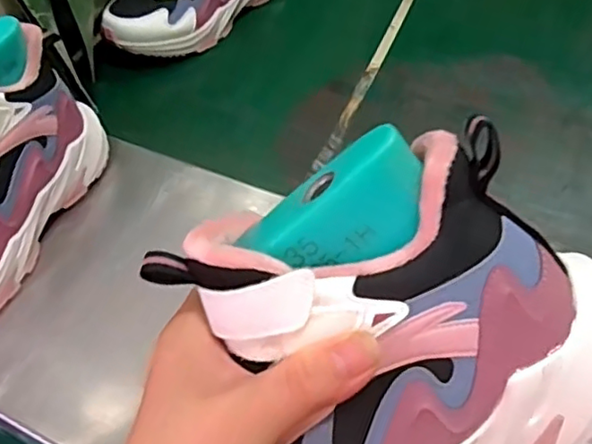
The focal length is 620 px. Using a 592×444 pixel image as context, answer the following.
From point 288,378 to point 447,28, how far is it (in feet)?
1.872

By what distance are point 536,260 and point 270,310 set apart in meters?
0.102

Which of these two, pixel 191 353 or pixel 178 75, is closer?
pixel 191 353

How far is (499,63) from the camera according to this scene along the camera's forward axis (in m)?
0.627

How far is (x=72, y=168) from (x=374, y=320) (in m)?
0.331

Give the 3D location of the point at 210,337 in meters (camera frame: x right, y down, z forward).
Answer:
(-0.036, 0.047, 0.255)

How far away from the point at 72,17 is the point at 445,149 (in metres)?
0.421

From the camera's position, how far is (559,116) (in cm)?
58.1

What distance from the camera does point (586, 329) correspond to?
0.243m

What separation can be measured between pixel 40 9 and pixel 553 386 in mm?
454

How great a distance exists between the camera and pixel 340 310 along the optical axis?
23.4 centimetres

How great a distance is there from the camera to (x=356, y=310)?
0.768ft

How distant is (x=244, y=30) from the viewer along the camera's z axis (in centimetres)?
68.5

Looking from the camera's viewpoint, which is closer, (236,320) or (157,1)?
(236,320)

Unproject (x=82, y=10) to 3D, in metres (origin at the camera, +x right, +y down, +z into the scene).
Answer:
(-0.194, -0.192, 0.542)

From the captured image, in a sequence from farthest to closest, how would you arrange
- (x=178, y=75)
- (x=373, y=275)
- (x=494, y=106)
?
(x=178, y=75)
(x=494, y=106)
(x=373, y=275)

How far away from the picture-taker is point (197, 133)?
0.681 metres

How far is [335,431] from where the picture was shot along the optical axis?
24.8 cm

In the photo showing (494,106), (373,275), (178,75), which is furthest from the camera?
(178,75)

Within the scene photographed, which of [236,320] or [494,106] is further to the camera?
[494,106]

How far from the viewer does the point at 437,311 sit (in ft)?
0.761

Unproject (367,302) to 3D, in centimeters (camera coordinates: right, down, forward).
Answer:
(2.6, 2.9, 23.3)

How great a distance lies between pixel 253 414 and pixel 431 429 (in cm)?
6.7
